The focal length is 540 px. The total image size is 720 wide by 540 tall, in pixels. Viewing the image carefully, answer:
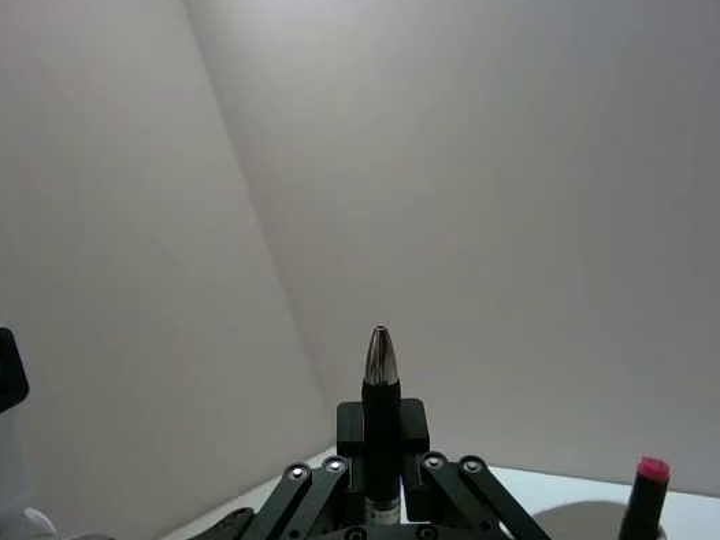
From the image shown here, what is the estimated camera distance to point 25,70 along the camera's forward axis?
2.634ft

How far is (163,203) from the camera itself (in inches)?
35.80

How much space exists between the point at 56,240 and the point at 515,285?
2.179 ft

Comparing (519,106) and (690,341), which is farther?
(519,106)

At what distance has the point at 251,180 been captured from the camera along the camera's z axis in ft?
3.246

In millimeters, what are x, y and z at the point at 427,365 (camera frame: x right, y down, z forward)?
(91, 127, 725)

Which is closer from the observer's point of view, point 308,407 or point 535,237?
point 535,237

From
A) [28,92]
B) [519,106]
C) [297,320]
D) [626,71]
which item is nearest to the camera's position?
[626,71]

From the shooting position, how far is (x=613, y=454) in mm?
525

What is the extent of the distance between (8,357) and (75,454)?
628mm

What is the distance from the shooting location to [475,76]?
526 millimetres

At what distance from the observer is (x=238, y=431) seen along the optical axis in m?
0.934

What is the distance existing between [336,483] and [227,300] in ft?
2.745

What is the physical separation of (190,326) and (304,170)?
0.327 meters

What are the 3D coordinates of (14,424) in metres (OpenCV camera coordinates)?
(-0.170, 0.076, 0.267)

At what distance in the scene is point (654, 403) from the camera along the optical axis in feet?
1.556

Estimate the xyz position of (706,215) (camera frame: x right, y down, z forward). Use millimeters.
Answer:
(259, -40, 395)

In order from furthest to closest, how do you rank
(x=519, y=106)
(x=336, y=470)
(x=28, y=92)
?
(x=28, y=92), (x=519, y=106), (x=336, y=470)

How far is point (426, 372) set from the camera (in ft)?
2.400

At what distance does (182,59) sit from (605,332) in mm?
841

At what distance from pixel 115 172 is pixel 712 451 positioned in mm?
866

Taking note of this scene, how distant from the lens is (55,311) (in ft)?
2.600

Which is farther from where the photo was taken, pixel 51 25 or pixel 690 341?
pixel 51 25
